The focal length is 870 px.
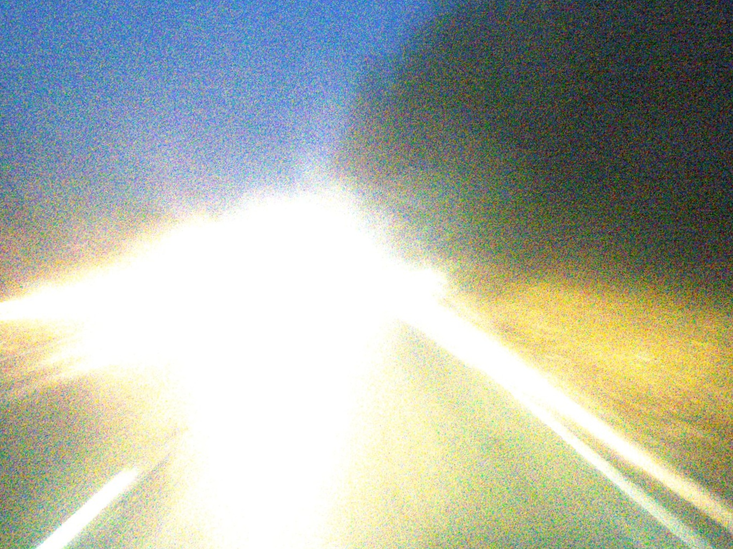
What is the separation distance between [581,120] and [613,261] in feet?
29.3

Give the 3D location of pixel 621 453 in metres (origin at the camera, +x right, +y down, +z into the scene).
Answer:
(2.00, 1.35, 6.81)

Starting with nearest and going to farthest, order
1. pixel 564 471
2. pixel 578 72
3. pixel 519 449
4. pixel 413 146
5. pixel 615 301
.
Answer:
pixel 564 471 → pixel 519 449 → pixel 615 301 → pixel 578 72 → pixel 413 146

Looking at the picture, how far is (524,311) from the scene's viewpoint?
19042 mm

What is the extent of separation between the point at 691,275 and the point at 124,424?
331 inches

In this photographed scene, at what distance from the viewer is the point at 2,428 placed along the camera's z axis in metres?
7.87

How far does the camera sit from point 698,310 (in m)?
11.0

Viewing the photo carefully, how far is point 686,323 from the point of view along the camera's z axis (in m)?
10.9

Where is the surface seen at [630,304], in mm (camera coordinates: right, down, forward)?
(4102, 443, 13392)

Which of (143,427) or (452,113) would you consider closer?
(143,427)

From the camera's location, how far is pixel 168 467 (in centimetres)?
642

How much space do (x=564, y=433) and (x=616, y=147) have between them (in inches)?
713

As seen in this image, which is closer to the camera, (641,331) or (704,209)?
(641,331)

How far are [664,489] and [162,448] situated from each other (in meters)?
3.79

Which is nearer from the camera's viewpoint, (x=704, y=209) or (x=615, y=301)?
(x=615, y=301)

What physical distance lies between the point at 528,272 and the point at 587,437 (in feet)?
55.9

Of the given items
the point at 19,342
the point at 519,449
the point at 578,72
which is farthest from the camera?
the point at 578,72

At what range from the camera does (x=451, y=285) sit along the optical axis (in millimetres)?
33440

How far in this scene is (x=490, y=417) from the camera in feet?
27.7

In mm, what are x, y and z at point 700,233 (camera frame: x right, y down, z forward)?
(5716, -668, 14727)

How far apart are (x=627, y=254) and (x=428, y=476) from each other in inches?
473

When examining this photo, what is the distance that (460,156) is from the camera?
4712 centimetres

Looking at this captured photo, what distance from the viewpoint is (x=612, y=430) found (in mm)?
7750
